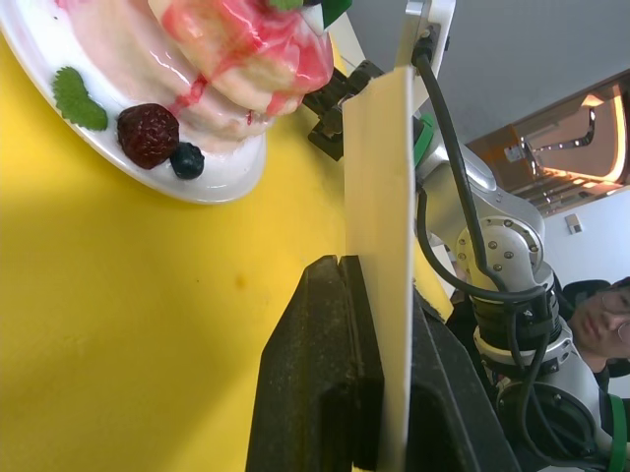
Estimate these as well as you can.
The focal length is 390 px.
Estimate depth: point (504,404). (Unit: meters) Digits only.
0.283
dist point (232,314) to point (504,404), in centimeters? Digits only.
23.2
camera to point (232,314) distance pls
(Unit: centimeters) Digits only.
15.6
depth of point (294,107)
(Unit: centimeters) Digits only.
16.1
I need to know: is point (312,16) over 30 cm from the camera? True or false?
False.
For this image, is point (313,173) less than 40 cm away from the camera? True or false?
True.
